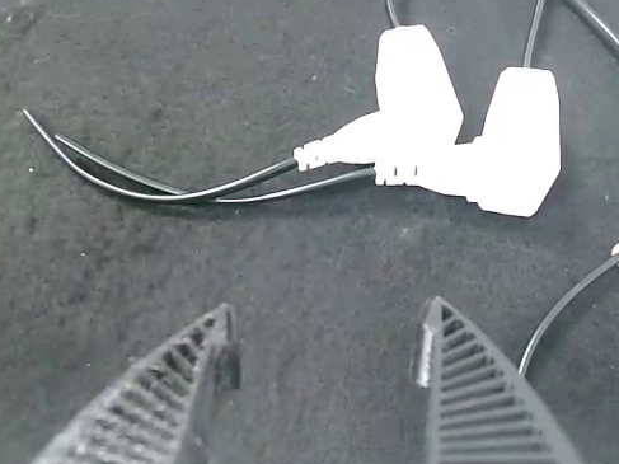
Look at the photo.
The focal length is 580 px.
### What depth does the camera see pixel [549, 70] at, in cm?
24.0 centimeters

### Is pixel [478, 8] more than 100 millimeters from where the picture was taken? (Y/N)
Y

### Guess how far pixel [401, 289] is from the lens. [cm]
20.0 centimeters

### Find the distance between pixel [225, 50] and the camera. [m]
0.249 meters

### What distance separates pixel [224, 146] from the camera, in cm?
22.8 centimeters

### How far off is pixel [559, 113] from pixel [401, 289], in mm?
97 millimeters

